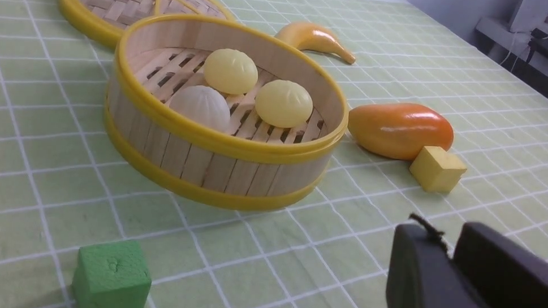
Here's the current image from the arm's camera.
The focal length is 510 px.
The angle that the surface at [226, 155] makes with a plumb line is 0 deg.
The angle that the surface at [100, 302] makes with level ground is 89 deg.
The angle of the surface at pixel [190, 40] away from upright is 7 deg.
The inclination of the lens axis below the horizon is 32 deg.
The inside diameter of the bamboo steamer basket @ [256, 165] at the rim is 20.8 cm.
